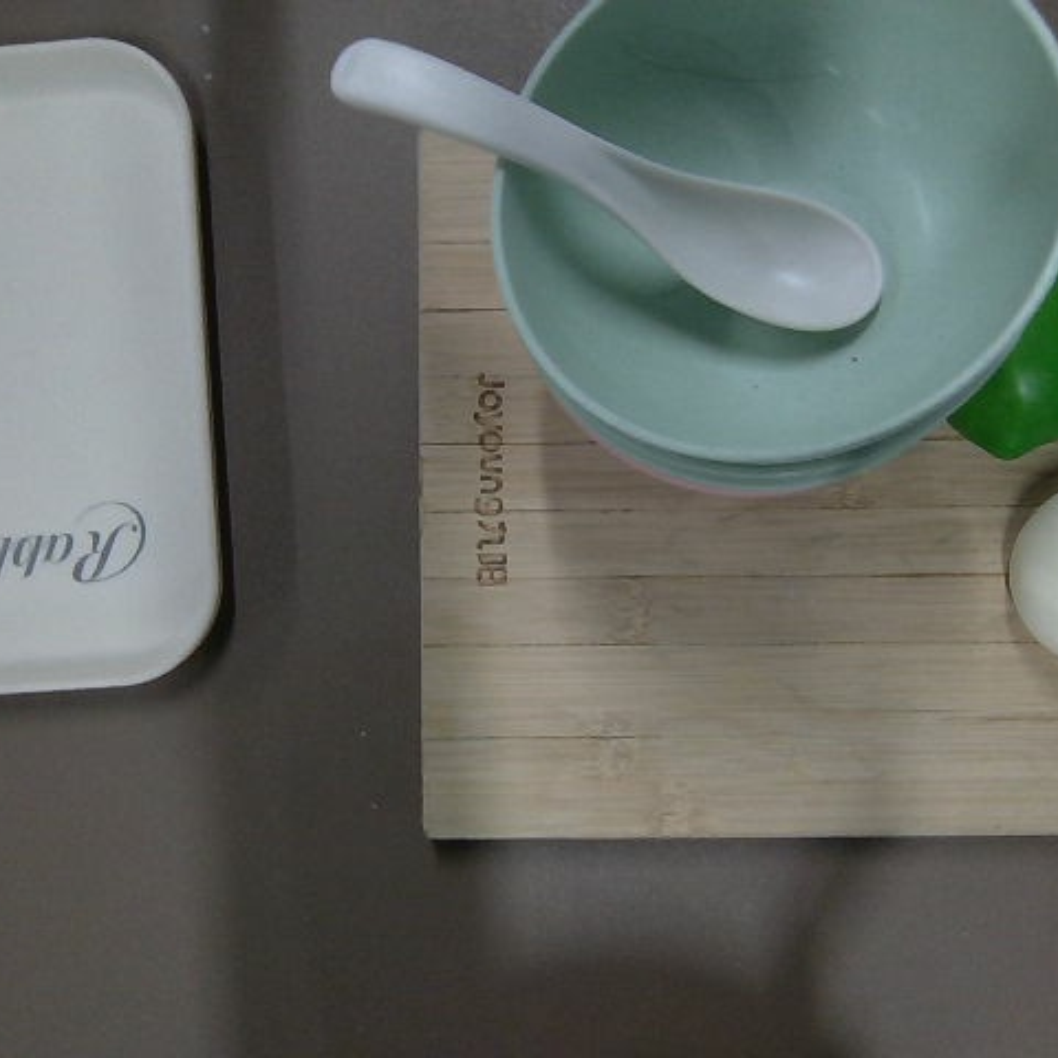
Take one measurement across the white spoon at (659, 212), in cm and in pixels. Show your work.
Physical size ~ 15.2 cm
Edges: (330, 88), (881, 296)
Size in the image = sqrt((881 - 330)**2 + (296 - 88)**2) = 589 px
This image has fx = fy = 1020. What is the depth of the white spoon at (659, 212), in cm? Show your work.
Distance = focal length * physical size / size in the image = 1020 * 15.2 / 589 = 26.3 cm
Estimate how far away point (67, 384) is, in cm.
35.9
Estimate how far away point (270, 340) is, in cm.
35.7
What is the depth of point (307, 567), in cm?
35.5
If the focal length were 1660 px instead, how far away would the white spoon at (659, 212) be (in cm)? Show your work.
Distance = focal length * physical size / size in the image = 1660 * 15.2 / 589 = 42.8 cm
